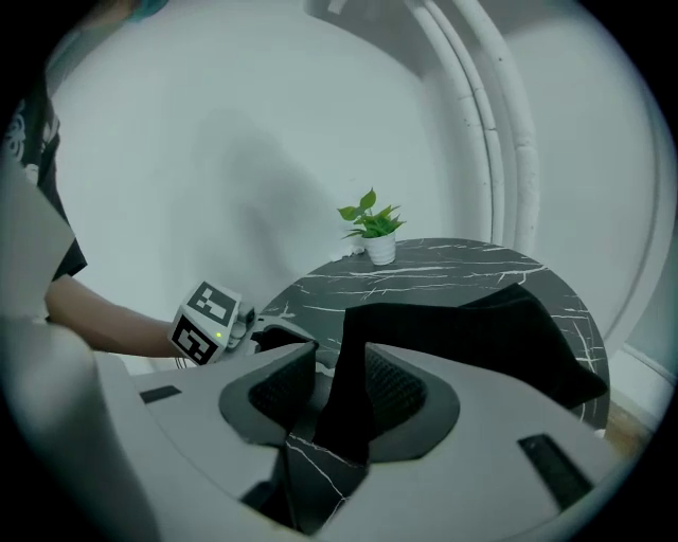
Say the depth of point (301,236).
0.586m

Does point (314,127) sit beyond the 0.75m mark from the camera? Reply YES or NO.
NO

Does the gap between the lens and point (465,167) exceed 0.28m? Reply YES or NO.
YES

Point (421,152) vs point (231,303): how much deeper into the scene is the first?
0.450m

